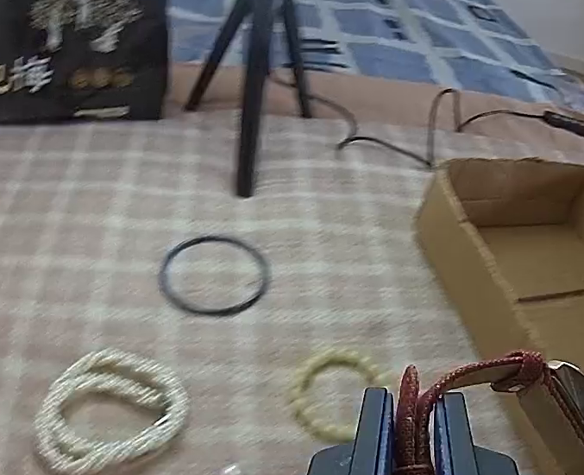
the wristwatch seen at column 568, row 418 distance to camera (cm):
12.3
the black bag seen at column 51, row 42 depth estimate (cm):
40.8
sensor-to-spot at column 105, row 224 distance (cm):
36.5
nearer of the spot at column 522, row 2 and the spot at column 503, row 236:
spot at column 503, row 236
